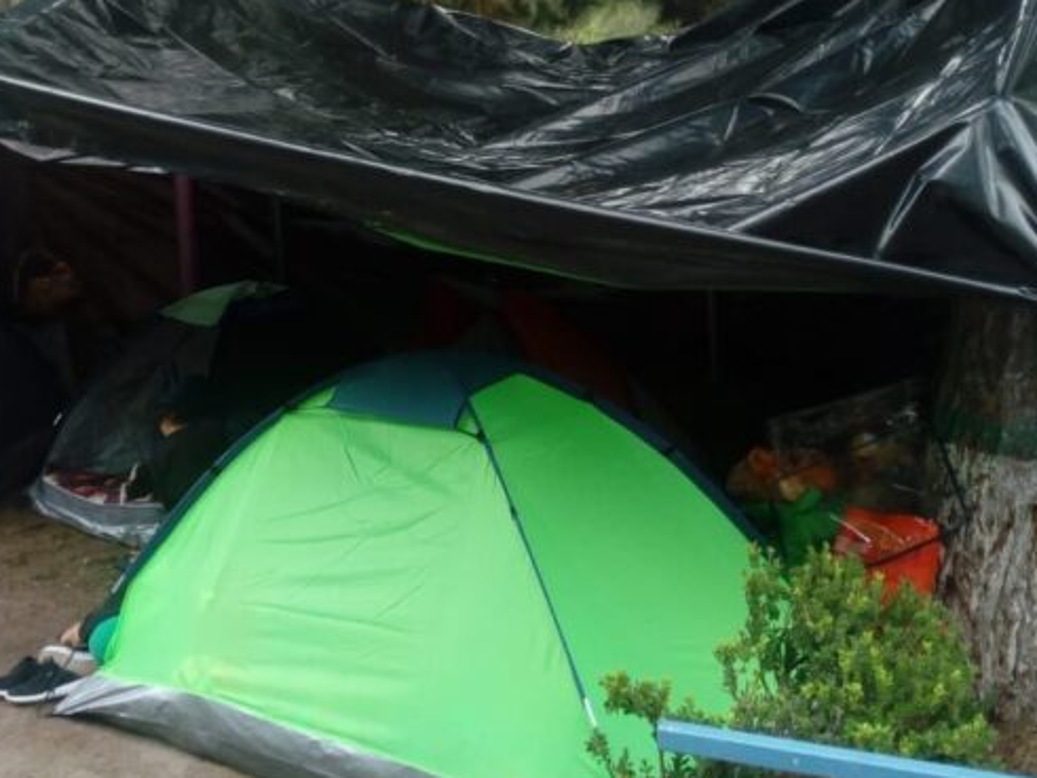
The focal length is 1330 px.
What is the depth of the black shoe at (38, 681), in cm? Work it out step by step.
Edges: (5, 699), (80, 677)
True size across the view ≈ 27.3 cm
Apparent size = √((80 - 5)² + (699 - 677)²) = 78 px
Distance from the camera = focal length × true size / apparent size = 1330 × 27.3 / 78 = 465.5 cm
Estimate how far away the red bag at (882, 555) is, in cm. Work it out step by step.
Edges: (834, 541), (943, 558)
True size across the view ≈ 35.1 cm
Apparent size = √((943 - 834)² + (558 - 541)²) = 110 px
Distance from the camera = focal length × true size / apparent size = 1330 × 35.1 / 110 = 424.4 cm
